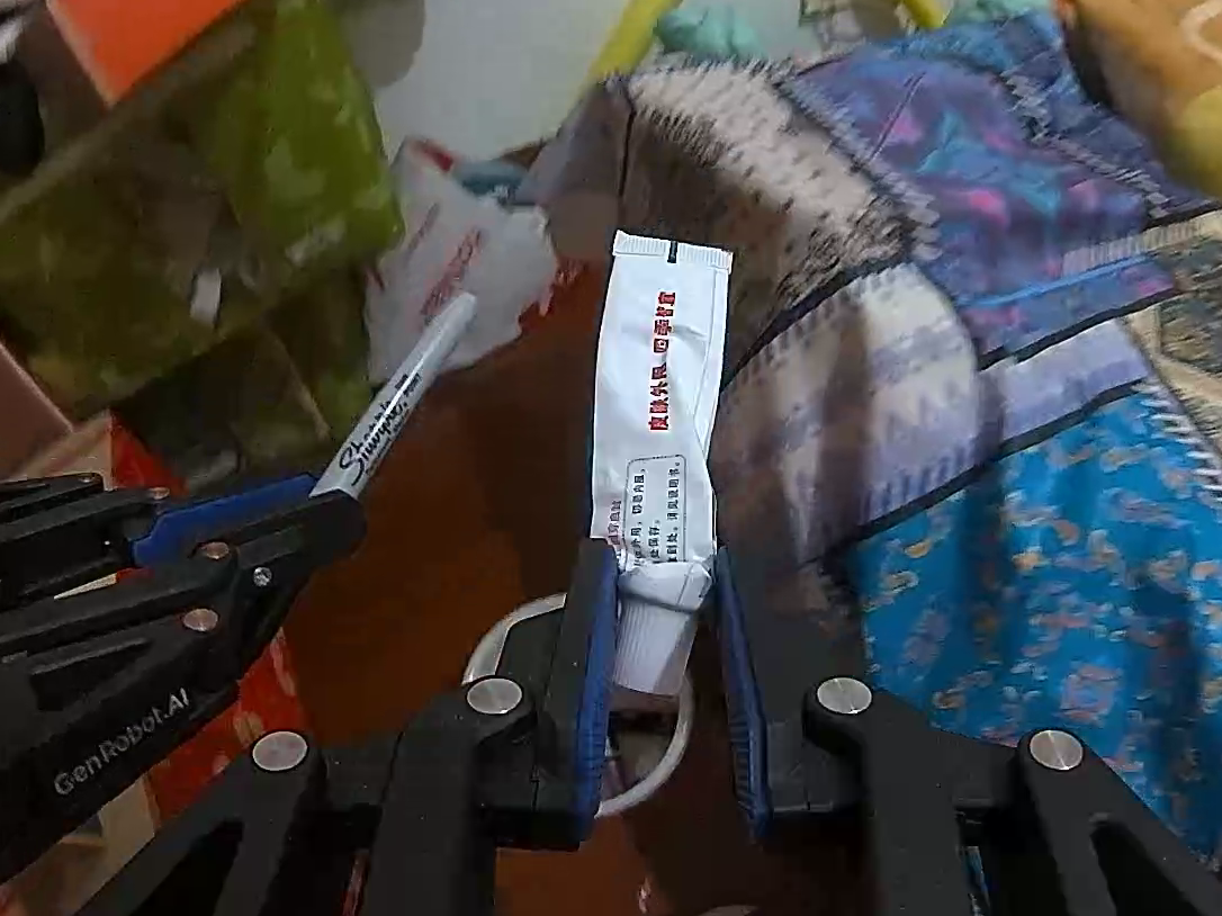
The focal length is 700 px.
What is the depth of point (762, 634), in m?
0.094
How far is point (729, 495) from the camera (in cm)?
39.7
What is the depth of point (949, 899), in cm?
4.7
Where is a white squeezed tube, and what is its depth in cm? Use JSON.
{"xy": [659, 367], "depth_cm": 14.6}
